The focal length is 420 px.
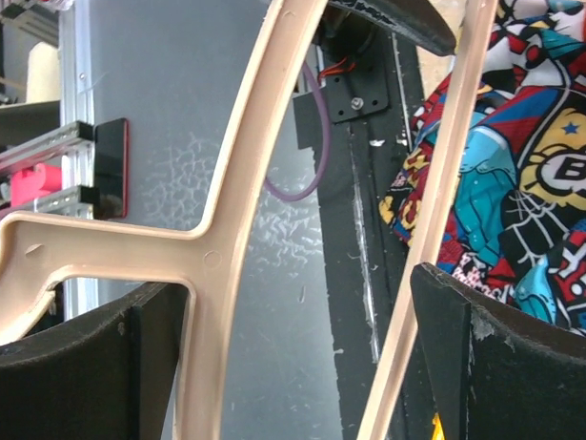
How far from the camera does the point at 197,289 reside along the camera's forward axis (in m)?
0.122

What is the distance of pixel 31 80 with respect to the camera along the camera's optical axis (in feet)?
4.908

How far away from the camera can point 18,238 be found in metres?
0.107

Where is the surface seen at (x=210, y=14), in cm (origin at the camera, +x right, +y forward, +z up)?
(-11.7, 59.3, 29.1)

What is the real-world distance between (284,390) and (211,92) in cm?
40.1

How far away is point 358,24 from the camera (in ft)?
1.429

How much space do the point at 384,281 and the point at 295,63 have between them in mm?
338

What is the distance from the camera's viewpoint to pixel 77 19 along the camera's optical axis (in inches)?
29.58

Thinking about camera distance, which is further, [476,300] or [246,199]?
[246,199]

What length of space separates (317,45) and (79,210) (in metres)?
0.467

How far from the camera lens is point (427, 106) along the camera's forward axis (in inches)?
16.53

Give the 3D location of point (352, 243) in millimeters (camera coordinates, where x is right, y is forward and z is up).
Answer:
(65, 454, -26)

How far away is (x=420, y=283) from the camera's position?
137 mm

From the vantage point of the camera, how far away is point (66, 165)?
72.0 cm

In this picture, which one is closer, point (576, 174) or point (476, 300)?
point (476, 300)

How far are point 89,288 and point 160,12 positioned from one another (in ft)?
1.462

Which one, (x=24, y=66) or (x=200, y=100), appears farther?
(x=24, y=66)

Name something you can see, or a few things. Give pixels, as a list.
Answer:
- hanger (238, 163)
